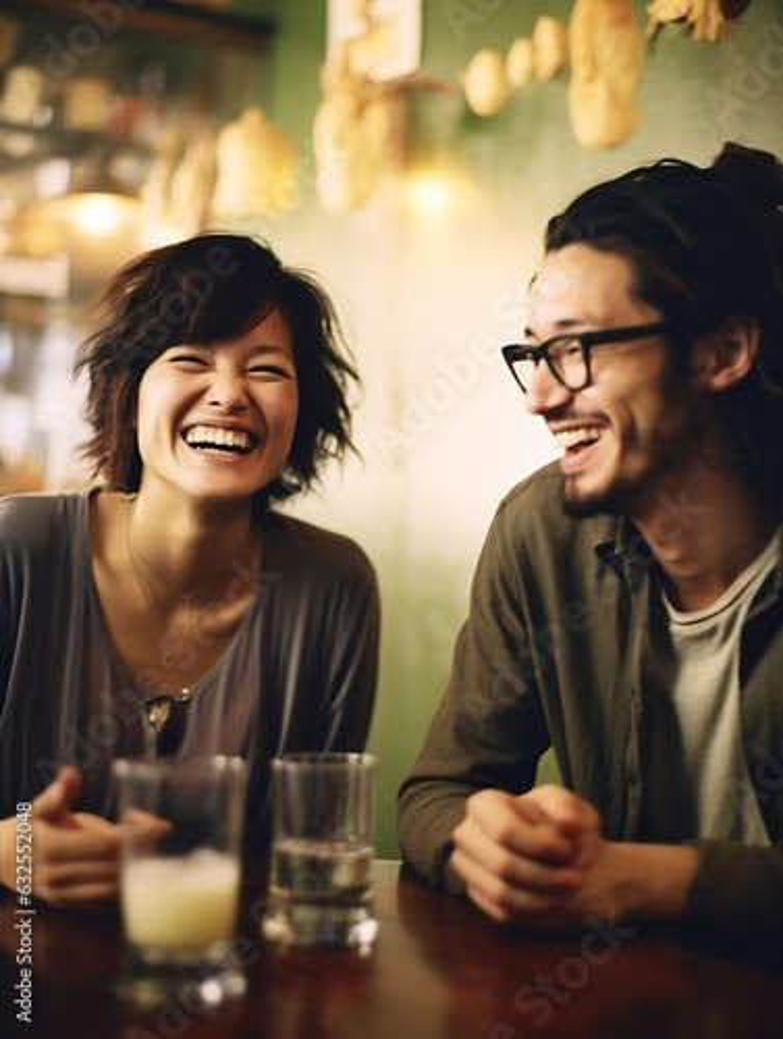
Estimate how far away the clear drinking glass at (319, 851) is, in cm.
102.0
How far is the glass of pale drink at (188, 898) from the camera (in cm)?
89.3
